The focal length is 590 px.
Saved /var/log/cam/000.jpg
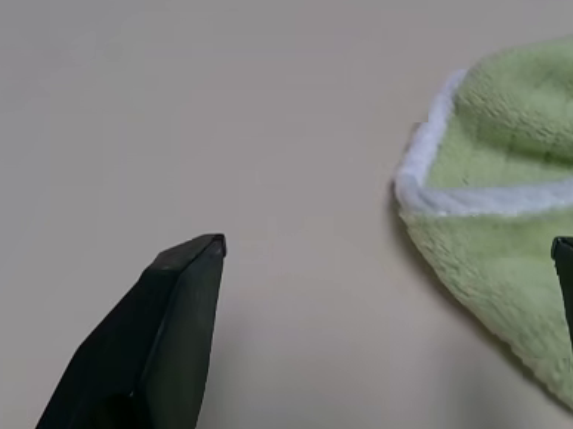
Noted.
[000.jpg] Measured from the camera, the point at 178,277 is 0.097 meters away.
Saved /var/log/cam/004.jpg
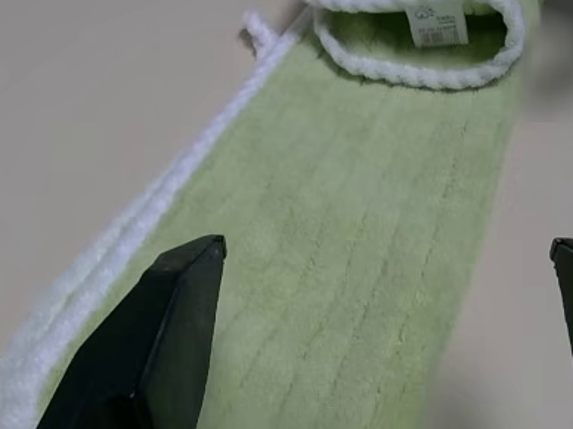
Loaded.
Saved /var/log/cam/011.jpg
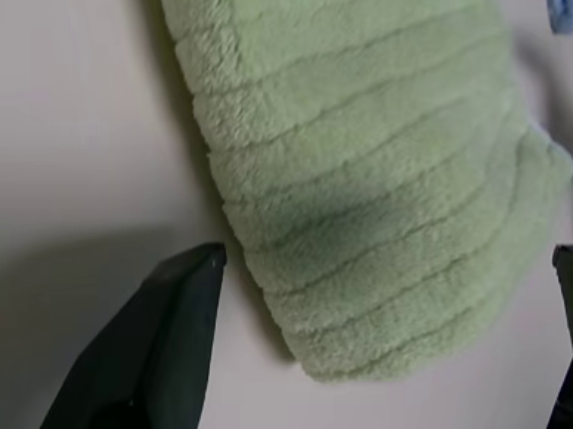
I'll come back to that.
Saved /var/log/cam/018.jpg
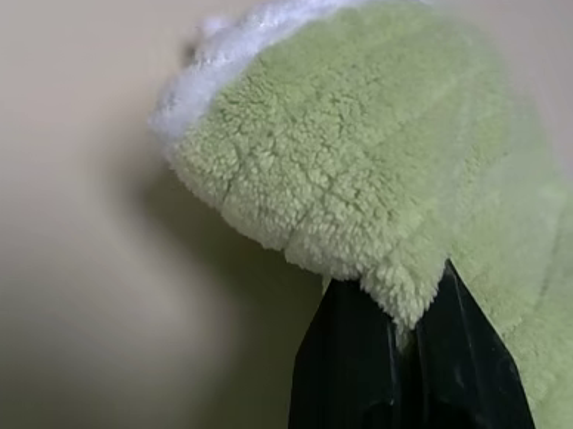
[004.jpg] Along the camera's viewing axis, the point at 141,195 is 0.253 meters out.
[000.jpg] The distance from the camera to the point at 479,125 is 0.219 meters.
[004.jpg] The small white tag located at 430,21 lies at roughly 0.272 meters from the camera.
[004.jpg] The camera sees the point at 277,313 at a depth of 0.206 meters.
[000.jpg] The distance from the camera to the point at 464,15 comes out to 0.274 meters.
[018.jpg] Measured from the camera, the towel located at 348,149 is 0.102 meters away.
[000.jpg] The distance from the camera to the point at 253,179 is 0.233 meters.
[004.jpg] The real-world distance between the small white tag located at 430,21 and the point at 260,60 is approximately 0.093 meters.
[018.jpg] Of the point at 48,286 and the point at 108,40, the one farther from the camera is the point at 108,40.
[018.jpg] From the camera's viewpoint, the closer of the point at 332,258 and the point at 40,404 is the point at 332,258.
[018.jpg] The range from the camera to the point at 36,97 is 0.153 meters.
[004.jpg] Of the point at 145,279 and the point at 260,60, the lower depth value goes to the point at 145,279.
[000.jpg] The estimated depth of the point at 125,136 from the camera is 0.260 meters.
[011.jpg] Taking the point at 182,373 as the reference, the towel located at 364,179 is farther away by 0.062 meters.
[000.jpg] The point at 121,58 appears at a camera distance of 0.297 meters.
